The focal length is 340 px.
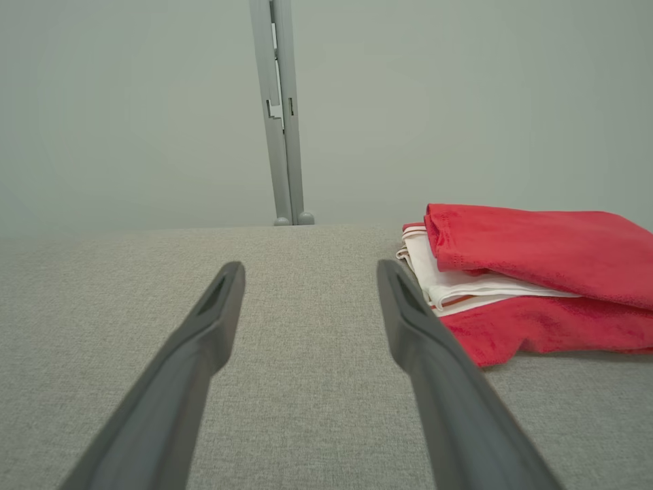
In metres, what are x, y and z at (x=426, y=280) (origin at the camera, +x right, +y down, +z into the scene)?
(0.085, 0.030, 0.295)

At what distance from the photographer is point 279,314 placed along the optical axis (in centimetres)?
29.4

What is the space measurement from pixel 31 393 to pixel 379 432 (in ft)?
0.825

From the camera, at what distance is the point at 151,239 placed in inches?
17.54

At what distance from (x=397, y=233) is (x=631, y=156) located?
690 mm

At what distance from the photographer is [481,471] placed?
0.057 metres

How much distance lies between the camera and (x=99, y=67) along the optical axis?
0.620m

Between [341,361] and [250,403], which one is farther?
[341,361]

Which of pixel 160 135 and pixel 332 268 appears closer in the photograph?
pixel 332 268

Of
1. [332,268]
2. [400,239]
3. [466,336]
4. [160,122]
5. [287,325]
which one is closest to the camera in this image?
[466,336]

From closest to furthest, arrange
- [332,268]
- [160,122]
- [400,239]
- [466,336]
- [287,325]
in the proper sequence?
[466,336]
[287,325]
[332,268]
[400,239]
[160,122]

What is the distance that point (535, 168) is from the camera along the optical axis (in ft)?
2.519

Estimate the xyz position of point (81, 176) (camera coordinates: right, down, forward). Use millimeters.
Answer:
(-562, -158, 719)

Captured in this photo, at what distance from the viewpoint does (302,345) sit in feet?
0.864

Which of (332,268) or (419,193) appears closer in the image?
(332,268)

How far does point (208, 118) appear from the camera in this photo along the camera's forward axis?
676mm

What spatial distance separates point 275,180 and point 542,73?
0.574m

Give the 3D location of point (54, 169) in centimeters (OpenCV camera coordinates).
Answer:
(-62.2, -17.3, 70.9)

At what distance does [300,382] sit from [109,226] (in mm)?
755

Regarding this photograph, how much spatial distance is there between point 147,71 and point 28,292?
0.497 meters

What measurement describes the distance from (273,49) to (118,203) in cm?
49.3

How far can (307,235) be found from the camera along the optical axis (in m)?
0.441

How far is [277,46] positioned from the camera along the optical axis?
2.075 ft
